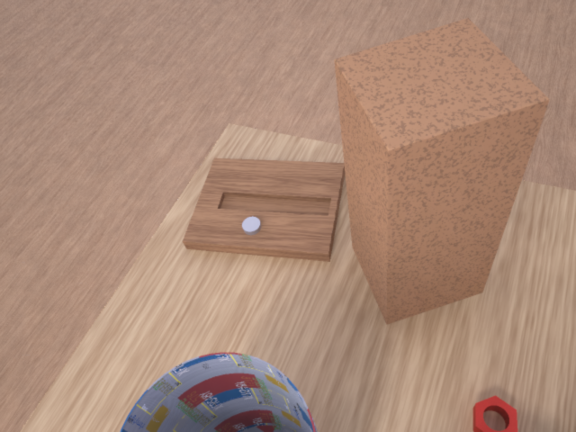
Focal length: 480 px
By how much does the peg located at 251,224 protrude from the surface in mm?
7 mm.
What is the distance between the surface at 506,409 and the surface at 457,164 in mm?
226 mm.
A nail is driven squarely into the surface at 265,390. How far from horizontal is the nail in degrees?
3°.
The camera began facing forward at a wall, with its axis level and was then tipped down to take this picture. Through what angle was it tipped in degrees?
52°.
